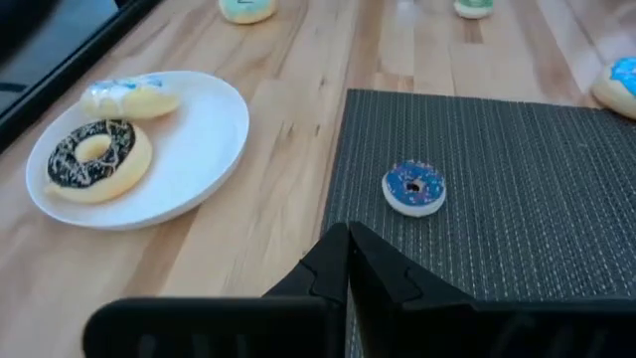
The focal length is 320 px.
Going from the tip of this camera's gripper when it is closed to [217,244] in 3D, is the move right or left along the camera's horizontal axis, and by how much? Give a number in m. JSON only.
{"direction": "left", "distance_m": 0.089}

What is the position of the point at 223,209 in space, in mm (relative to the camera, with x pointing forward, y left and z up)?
(266, 80, -22)

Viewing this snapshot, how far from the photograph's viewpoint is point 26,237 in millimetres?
255

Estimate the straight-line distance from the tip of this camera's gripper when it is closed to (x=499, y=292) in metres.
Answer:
0.163

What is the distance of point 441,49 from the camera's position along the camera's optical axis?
40.2 cm

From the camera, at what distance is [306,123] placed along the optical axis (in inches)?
12.86

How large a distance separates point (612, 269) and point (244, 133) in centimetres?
30.2

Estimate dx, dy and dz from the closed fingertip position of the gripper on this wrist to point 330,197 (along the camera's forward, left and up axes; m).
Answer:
(0.160, 0.001, 0.007)

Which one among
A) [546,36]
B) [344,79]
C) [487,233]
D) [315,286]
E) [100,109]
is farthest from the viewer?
[546,36]

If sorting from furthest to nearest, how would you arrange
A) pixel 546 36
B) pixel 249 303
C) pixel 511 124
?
pixel 546 36 → pixel 511 124 → pixel 249 303

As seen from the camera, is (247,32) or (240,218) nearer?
(240,218)

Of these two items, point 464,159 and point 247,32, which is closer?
point 464,159

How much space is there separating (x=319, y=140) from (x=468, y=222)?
0.149m

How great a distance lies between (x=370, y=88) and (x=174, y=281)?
271mm

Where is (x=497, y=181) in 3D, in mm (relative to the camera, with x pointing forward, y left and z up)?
(273, -151, 1)

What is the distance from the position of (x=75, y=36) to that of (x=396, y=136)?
470mm

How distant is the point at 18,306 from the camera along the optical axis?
0.728 feet

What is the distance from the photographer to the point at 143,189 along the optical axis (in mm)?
276

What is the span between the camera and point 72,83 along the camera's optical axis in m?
0.380

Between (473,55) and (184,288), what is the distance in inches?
15.82

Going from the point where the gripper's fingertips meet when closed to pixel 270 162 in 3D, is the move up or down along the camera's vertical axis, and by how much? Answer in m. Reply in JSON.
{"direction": "up", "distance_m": 0.038}

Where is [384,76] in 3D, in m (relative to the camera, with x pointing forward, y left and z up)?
(0.371, -0.074, 0.124)

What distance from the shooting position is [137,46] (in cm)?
43.2

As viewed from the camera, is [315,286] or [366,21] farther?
[366,21]

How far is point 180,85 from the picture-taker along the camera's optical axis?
1.140ft

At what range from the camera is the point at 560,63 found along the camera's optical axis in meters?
0.376

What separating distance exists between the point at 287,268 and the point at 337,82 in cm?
22.6
